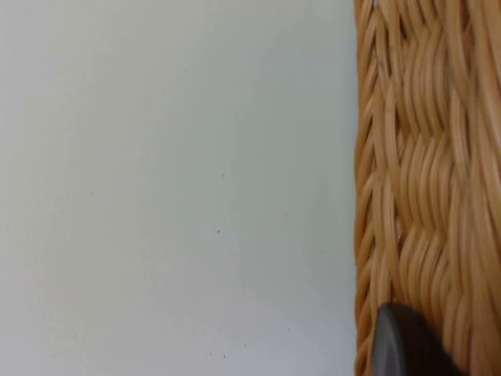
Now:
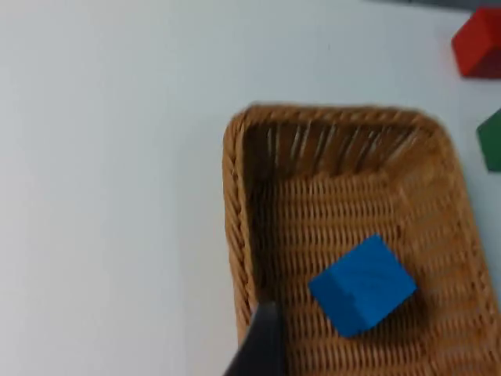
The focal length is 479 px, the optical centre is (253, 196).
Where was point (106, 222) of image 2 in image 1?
out of view
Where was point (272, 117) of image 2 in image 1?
out of view
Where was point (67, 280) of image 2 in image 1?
out of view
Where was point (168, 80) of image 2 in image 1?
out of view
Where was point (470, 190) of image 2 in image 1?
out of view
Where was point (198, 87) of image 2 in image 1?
out of view
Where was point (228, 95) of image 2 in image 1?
out of view
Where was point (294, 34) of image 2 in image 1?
out of view
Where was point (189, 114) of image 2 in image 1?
out of view
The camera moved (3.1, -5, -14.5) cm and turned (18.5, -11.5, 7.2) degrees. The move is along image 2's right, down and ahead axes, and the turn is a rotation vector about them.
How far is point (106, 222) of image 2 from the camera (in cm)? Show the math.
Same point in image 1: out of view, so can't triangulate
Estimated depth: about 38.6 cm
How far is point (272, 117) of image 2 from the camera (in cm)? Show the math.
Same point in image 1: out of view, so can't triangulate
Estimated depth: about 37.4 cm
